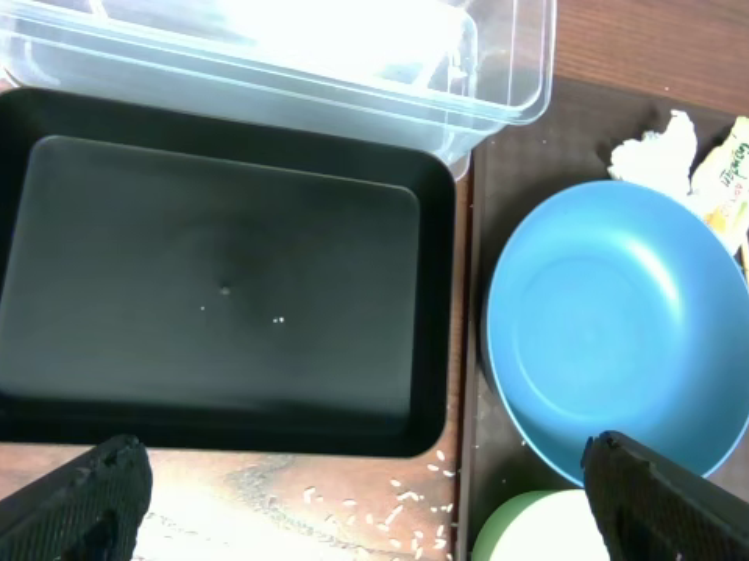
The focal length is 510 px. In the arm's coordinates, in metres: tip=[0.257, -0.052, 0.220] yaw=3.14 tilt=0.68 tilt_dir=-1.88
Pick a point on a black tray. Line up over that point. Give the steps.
Black tray: at (195, 296)
Spot straight below the gripper: (274, 400)
Error right in the image ~ -0.050 m
Error up in the image ~ 0.062 m
Image right, in the arm's axes = (cos(yaw), sin(yaw)) = (cos(3.14), sin(3.14)) = (-1.000, 0.002)
Image up, in the arm's axes = (-sin(yaw), cos(yaw)) = (-0.002, -1.000)
Move = error right * image right + error up * image up = -0.050 * (-1.000, 0.002) + 0.062 * (-0.002, -1.000) = (0.050, -0.062) m
Target = tip + move = (0.257, -0.052) + (0.050, -0.062) = (0.307, -0.114) m
Length of the move = sqrt(0.050**2 + (-0.062)**2) = 0.080 m
Lined up already (within 0.02 m)? 0.080 >= 0.02, so no
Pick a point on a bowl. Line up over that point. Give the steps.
Bowl: at (621, 328)
Spot straight below the gripper: (274, 400)
Error right in the image ~ 0.248 m
Error up in the image ~ 0.050 m
Image right, in the arm's axes = (cos(yaw), sin(yaw)) = (cos(3.14), sin(3.14)) = (-1.000, 0.002)
Image up, in the arm's axes = (-sin(yaw), cos(yaw)) = (-0.002, -1.000)
Move = error right * image right + error up * image up = 0.248 * (-1.000, 0.002) + 0.050 * (-0.002, -1.000) = (-0.248, -0.050) m
Target = tip + move = (0.257, -0.052) + (-0.248, -0.050) = (0.009, -0.102) m
Length of the move = sqrt((-0.248)**2 + (-0.050)**2) = 0.253 m
Lined up already (within 0.02 m)? 0.253 >= 0.02, so no
